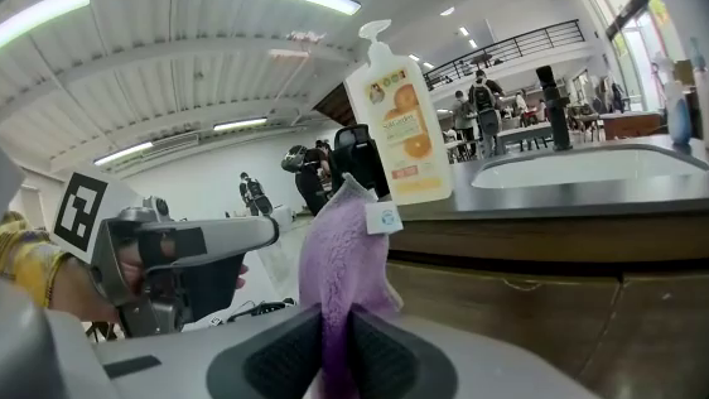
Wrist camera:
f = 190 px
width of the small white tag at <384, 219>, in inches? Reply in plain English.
From the image, the width of the small white tag at <384, 219> is estimated at 0.8 in.
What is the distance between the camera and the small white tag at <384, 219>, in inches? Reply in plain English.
In this image, the depth of the small white tag at <384, 219> is roughly 4.4 in.
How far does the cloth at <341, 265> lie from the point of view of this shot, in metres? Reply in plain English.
From the viewpoint of this photo, the cloth at <341, 265> is 0.103 m away.
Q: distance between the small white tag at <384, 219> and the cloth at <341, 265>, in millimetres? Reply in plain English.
Straight-line distance, the small white tag at <384, 219> to the cloth at <341, 265>: 37 mm.
